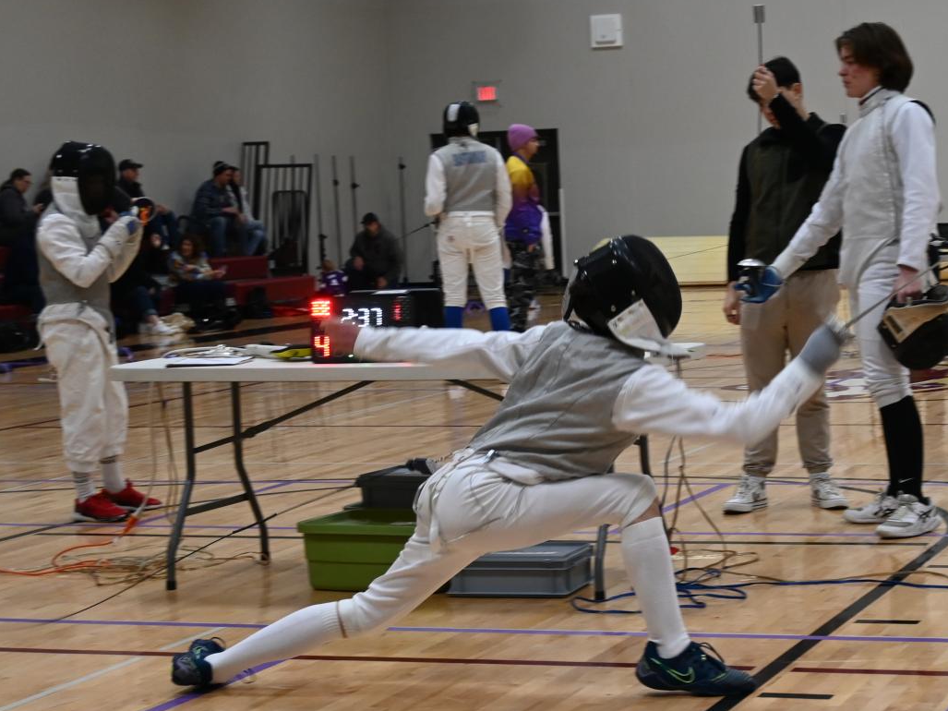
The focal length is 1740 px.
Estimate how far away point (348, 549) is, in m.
5.125
